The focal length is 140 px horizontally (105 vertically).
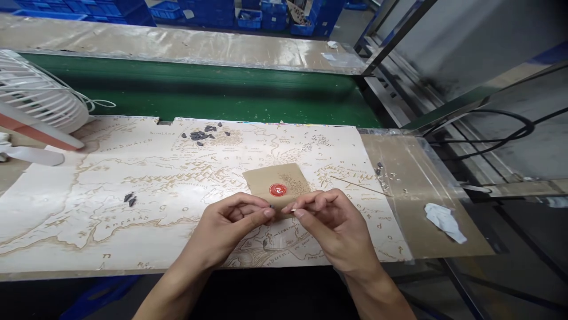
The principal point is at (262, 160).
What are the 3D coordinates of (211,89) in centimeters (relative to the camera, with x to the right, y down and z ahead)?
(-18.1, -33.3, 49.1)

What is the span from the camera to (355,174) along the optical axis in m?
0.362

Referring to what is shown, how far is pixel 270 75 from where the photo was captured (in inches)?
21.96

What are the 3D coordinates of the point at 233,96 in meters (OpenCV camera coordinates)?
(-0.100, -0.292, 0.482)

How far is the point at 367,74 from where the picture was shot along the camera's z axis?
1.999 ft

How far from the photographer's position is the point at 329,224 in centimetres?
20.9

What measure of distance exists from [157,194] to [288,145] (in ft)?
1.139

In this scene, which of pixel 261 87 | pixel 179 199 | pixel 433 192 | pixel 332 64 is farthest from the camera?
pixel 332 64

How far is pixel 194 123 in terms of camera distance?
0.394 meters

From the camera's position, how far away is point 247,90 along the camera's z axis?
1.652ft

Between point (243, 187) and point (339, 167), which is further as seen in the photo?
point (339, 167)

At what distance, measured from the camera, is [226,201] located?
0.204 meters

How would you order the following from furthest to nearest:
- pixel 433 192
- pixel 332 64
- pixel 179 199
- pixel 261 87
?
1. pixel 332 64
2. pixel 261 87
3. pixel 433 192
4. pixel 179 199

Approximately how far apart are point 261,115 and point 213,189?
1.067 ft

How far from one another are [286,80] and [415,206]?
2.198 ft

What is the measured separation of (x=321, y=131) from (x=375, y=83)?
1.547 ft

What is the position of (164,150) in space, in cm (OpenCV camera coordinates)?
(-24.7, -3.1, 34.9)

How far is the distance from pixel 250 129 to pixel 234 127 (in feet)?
0.156

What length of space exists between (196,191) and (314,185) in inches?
10.82

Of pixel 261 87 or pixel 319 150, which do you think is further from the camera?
pixel 261 87

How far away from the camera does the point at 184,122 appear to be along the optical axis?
394 mm

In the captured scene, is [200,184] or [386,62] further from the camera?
[386,62]

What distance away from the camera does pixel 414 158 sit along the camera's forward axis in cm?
40.9
